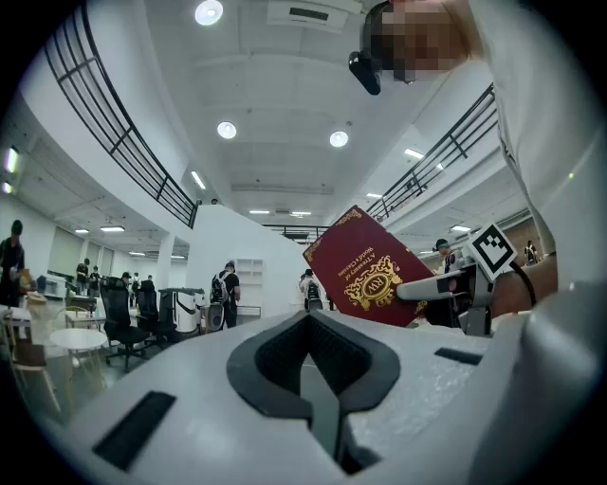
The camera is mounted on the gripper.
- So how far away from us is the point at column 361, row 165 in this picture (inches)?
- 215.5 in.
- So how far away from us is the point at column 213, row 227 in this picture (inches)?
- 149.5 in.
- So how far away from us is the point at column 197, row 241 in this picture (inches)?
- 141.8 in.
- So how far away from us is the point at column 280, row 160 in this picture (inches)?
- 211.9 in.
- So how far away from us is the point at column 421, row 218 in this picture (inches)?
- 114.4 in.
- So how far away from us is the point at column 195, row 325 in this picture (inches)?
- 90.7 in.
